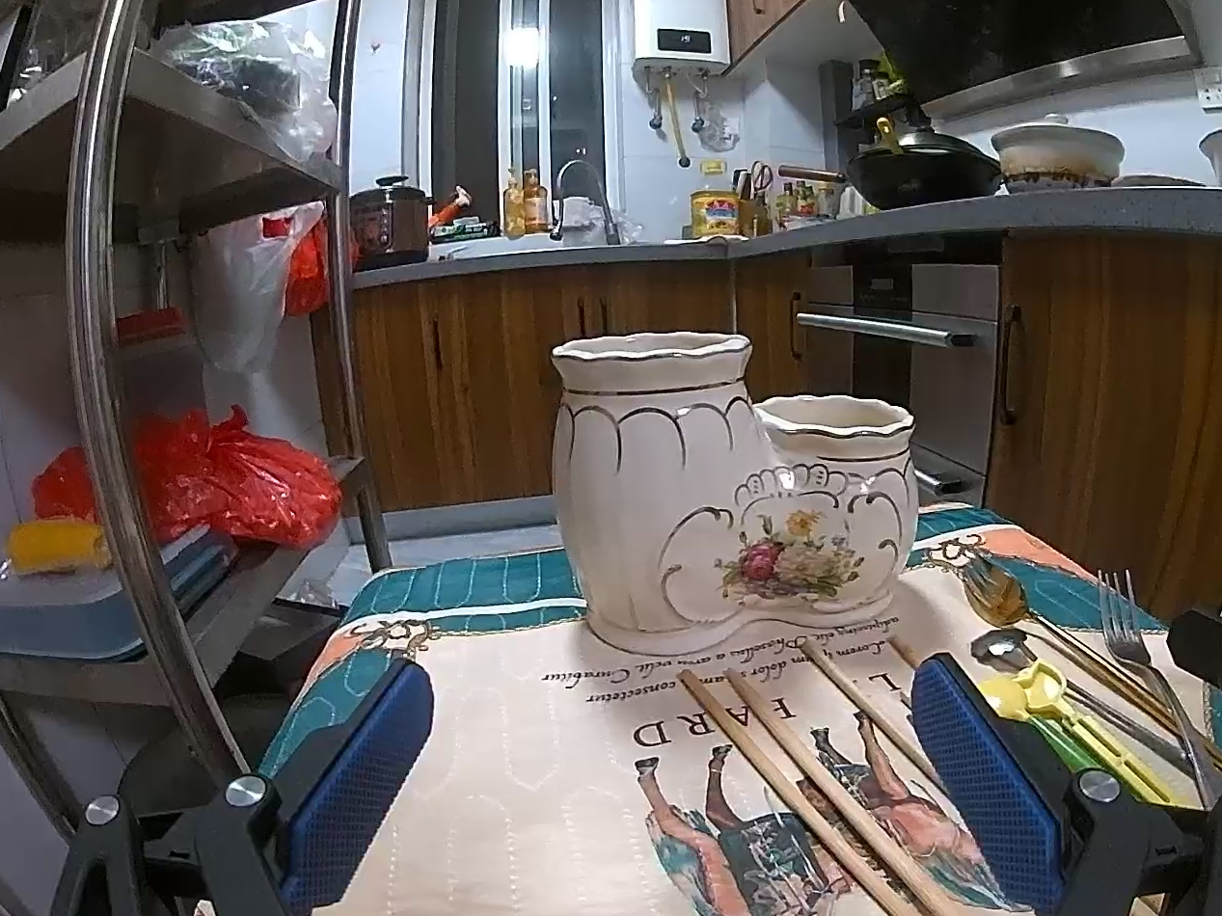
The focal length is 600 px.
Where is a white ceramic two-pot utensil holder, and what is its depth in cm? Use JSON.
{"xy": [734, 497], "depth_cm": 23.3}
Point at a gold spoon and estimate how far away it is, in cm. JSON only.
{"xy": [999, 598], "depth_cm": 26.5}
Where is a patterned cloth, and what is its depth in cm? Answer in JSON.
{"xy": [522, 834], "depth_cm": 16.1}
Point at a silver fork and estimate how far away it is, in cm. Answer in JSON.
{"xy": [1149, 670], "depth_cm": 20.2}
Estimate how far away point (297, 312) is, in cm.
115.1
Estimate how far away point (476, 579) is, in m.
0.317
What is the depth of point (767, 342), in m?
1.407
